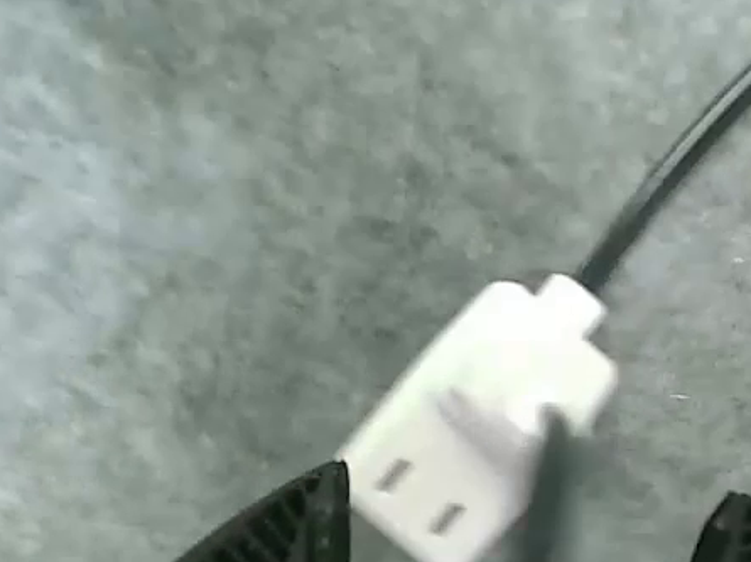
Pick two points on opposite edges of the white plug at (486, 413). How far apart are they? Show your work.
Real size ≈ 2.7 cm
Opposite edges: (418, 357), (533, 451)
Size in pixels = √((533 - 418)² + (451 - 357)²) = 149 px
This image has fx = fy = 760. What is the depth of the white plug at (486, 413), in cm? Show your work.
Distance = focal length · real size / size in pixels = 760 · 2.7 / 149 = 13.8 cm
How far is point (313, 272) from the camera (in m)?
0.152
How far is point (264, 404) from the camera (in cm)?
15.6
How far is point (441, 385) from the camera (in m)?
0.137
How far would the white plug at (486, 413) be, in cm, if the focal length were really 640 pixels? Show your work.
Distance = focal length · real size / size in pixels = 640 · 2.7 / 149 = 11.6 cm
